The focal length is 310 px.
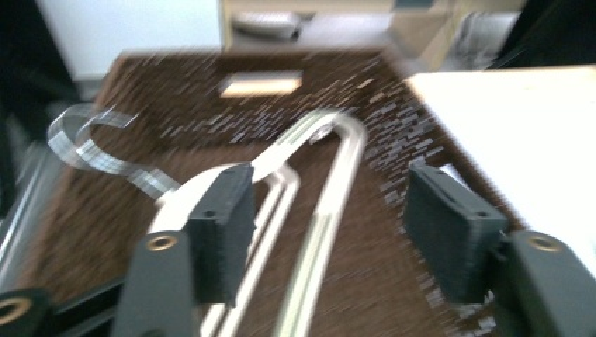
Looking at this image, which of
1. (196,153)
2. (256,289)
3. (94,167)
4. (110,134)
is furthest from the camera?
(196,153)

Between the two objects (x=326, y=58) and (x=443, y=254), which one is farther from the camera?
(x=326, y=58)

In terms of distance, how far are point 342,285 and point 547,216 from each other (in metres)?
0.257

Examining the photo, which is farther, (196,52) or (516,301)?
(196,52)

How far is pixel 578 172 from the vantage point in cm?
39.3

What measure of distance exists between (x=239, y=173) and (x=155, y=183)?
0.256m

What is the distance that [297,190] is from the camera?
330mm

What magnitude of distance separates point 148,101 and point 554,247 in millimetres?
323

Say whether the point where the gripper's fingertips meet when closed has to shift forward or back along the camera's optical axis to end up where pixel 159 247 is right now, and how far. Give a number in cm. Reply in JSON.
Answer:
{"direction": "back", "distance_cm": 4.7}

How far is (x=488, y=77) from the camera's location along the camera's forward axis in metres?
0.581

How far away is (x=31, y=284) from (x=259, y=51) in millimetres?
246

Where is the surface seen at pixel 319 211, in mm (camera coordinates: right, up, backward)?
(22, -44, -313)

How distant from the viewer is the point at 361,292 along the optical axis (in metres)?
0.261

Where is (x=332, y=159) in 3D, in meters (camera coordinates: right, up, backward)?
(0.040, 0.011, -0.365)

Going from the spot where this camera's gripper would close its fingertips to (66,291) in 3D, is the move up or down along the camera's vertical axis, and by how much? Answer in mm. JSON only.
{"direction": "down", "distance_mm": 61}

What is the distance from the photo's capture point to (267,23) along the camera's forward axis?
70.11 inches

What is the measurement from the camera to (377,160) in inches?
13.61

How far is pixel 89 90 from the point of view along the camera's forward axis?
1.333 meters

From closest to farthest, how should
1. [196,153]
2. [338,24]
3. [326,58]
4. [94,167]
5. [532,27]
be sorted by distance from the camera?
1. [94,167]
2. [326,58]
3. [196,153]
4. [532,27]
5. [338,24]

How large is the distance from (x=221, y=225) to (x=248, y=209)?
2.1cm

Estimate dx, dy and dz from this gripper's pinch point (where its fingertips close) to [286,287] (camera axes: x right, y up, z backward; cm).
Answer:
(-2.0, -9.4, -14.7)

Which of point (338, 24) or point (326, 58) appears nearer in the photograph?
point (326, 58)

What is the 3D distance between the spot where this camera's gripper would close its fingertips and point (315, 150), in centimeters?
26.0

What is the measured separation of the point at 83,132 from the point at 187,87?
0.121 meters

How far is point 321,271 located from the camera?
0.271m

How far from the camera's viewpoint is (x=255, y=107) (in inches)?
13.28

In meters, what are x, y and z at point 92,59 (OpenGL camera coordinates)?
(-0.860, 0.454, -1.260)
